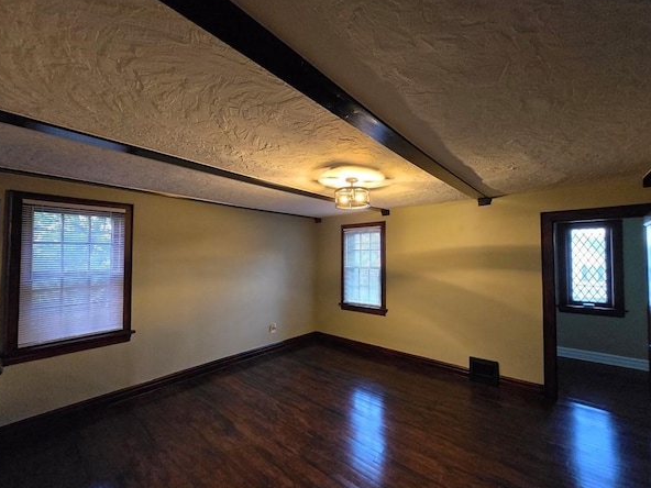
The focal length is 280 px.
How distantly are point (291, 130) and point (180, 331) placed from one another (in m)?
3.00

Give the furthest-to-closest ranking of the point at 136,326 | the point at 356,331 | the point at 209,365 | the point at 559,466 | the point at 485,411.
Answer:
1. the point at 356,331
2. the point at 209,365
3. the point at 136,326
4. the point at 485,411
5. the point at 559,466

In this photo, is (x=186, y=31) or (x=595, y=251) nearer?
(x=186, y=31)

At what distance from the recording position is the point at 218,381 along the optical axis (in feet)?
11.1

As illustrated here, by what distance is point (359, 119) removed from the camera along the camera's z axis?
1350mm

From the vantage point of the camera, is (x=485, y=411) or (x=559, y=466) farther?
(x=485, y=411)

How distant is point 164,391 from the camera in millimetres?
3157

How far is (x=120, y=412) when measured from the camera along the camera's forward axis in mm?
2740

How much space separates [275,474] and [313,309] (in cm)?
327

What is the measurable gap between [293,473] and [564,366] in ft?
12.9

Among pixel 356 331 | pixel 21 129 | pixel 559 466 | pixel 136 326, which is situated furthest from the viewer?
pixel 356 331

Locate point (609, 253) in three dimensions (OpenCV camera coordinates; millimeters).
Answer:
(3987, 136, 3779)

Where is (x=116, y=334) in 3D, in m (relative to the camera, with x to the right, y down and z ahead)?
(-2.14, 0.94, 2.95)

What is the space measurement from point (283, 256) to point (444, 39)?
13.3 ft

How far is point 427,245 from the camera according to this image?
384 cm

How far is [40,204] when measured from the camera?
2.60m

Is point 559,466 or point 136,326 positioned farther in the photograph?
point 136,326

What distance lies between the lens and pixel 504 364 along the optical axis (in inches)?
123

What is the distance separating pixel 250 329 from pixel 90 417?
1883 mm

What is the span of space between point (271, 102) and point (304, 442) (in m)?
2.43

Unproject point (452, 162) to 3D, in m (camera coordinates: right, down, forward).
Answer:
(0.94, -0.60, 2.04)

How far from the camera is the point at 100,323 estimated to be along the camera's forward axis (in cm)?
290

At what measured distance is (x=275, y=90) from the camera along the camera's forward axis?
3.85ft
